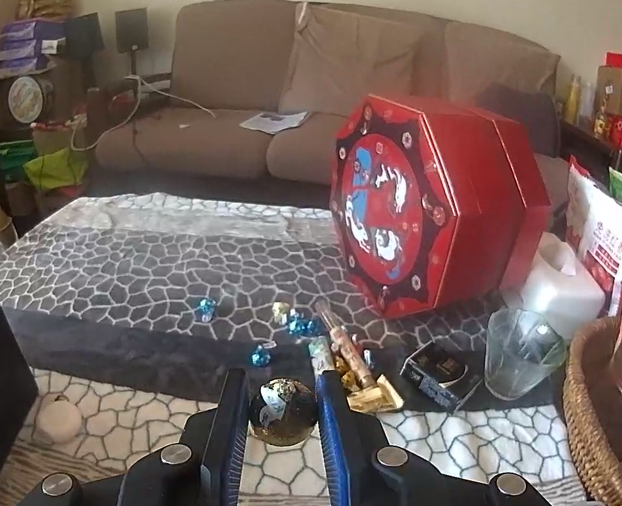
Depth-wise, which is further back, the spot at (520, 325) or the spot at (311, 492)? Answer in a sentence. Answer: Of the spot at (520, 325) and the spot at (311, 492), the more distant from the viewpoint is the spot at (520, 325).
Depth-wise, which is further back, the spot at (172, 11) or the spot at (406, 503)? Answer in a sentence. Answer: Of the spot at (172, 11) and the spot at (406, 503), the more distant from the viewpoint is the spot at (172, 11).
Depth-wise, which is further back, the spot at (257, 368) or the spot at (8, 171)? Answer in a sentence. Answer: Of the spot at (257, 368) and the spot at (8, 171), the more distant from the viewpoint is the spot at (8, 171).
